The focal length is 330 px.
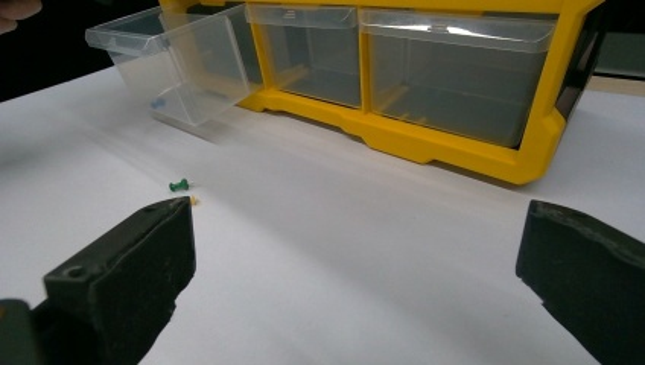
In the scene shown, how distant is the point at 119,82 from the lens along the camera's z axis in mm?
502

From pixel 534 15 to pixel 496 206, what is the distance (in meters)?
0.109

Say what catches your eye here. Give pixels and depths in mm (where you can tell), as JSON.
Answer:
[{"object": "green pin", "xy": [180, 184], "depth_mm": 266}, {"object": "yellow pin", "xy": [193, 201]}]

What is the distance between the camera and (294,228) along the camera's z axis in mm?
217

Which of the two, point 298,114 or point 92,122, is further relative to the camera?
point 92,122

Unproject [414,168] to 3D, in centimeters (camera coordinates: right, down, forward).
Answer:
(7.1, -1.1, 25.2)

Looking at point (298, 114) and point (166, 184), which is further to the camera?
point (298, 114)

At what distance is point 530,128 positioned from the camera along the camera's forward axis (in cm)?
19.1

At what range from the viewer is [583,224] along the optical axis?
0.239 feet

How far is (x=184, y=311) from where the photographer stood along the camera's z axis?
7.03 inches

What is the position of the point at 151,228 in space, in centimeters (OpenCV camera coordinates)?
(-3.7, 1.0, 7.2)

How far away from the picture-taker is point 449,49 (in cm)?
20.7

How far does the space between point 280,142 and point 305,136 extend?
0.92 inches

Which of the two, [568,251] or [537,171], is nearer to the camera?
[568,251]

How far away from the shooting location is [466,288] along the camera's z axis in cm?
16.9

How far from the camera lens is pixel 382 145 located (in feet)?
0.881

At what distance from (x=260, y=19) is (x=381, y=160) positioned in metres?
0.158

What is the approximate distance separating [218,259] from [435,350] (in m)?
0.132
